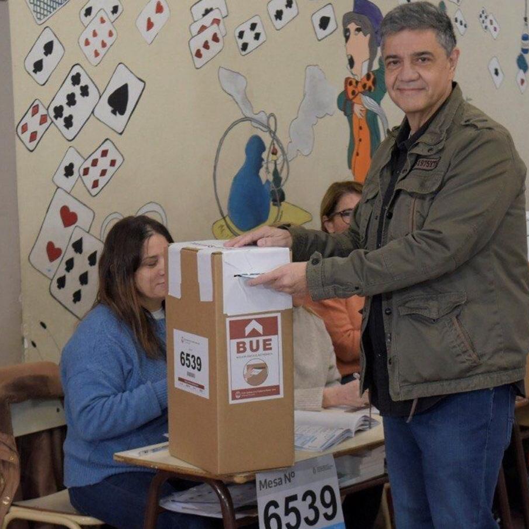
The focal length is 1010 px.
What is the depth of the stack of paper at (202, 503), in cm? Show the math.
Endpoints: (159, 502), (256, 500)
True size ≈ 22.8 cm
Size in pixels = √((256 - 159)² + (502 - 500)²) = 97 px
Distance from the camera = focal length × true size / size in pixels = 1010 × 22.8 / 97 = 237.4 cm
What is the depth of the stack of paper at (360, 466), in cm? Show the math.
Endpoints: (337, 473), (384, 461)
True size ≈ 13.2 cm
Size in pixels = √((384 - 337)² + (473 - 461)²) = 49 px
Distance from the camera = focal length × true size / size in pixels = 1010 × 13.2 / 49 = 272.1 cm
